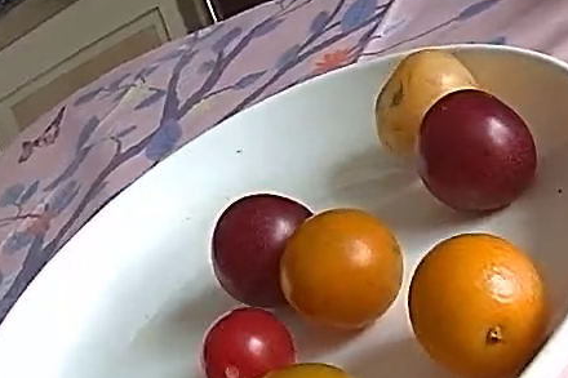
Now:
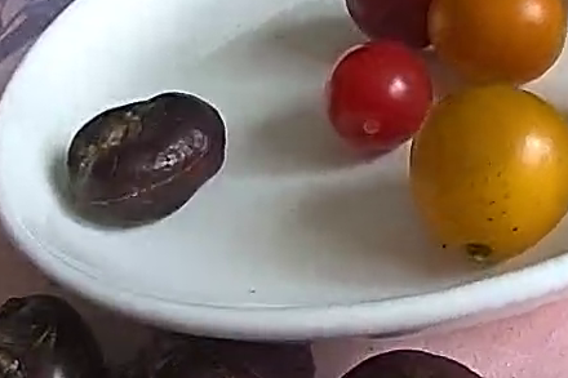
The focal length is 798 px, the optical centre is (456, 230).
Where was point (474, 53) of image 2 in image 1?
[316, 308]
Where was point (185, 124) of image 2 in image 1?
out of view
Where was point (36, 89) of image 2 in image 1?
out of view
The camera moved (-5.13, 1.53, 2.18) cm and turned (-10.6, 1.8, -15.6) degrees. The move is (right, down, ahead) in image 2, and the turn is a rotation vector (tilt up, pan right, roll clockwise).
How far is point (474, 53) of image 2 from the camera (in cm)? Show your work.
In image 1: (316, 308)
Lens distortion: small
Corrected for the turn = (316, 308) rotated by (10.6, -1.8, 15.6) degrees = (294, 117)
Disparity in x = 294 - 474 = -180 px
Pixels from centre = 294 - 456 = -162 px
Depth = (focal length * move right - pixels from centre * move ahead) / disparity = (798 * (-5.13) - (-162) * 2.18) / (-180) = (-4093.74 - (-353.16)) / (-180) = -3740.58 / (-180) = 20.8 cm
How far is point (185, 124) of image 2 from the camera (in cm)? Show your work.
In image 1: out of view, so can't triangulate
Depth by eye ≈ 20.5 cm
